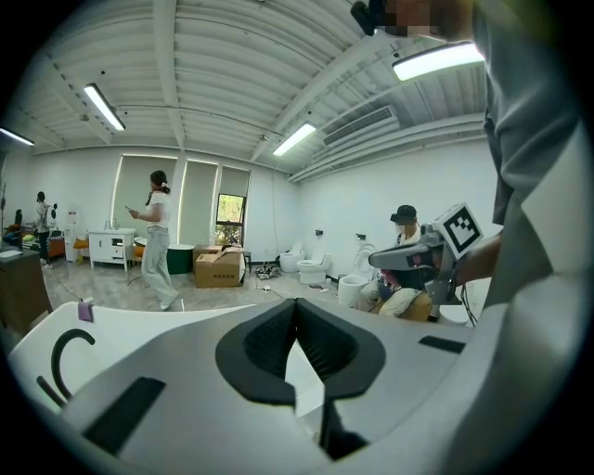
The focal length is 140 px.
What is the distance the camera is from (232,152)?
2.882 meters

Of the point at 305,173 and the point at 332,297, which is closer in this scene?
the point at 332,297

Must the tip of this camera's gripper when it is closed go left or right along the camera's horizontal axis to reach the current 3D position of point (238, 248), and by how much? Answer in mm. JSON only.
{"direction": "left", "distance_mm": 1037}

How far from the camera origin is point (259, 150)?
268.0cm

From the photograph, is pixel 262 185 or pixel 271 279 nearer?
pixel 271 279

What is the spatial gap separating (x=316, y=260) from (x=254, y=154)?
109.03 inches

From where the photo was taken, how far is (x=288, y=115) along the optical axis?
1.610m

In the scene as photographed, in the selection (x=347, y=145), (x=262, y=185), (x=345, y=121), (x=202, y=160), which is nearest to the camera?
(x=345, y=121)

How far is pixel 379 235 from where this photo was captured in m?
2.149

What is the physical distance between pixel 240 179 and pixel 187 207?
1501 millimetres

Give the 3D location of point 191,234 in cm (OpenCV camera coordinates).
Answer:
(-247.7, -2.4, 285.2)

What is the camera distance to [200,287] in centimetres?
196.0

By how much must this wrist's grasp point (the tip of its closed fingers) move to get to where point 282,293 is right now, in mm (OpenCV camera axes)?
(-241, 913, 2092)

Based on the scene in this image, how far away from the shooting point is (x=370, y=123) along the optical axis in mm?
1504

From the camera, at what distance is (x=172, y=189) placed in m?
2.434

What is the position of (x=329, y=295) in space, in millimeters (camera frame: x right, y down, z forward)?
(550, 1028, 2240)

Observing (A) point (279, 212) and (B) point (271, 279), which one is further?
(A) point (279, 212)

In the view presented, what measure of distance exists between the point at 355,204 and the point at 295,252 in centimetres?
188.3

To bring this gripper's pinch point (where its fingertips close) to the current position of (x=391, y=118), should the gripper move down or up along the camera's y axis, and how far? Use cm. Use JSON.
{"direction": "up", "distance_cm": 154.5}

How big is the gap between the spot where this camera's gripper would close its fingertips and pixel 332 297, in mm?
2362

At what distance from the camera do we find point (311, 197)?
12.302 feet

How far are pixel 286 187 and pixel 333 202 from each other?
5.360ft

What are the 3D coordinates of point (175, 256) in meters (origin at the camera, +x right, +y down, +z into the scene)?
(-2.284, 0.403, 2.149)

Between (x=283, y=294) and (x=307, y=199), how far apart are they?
105.35 inches

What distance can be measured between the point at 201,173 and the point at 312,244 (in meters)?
3.292

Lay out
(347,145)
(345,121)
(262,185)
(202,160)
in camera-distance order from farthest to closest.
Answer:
(262,185) > (202,160) > (347,145) > (345,121)

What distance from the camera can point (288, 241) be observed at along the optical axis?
13.627 feet
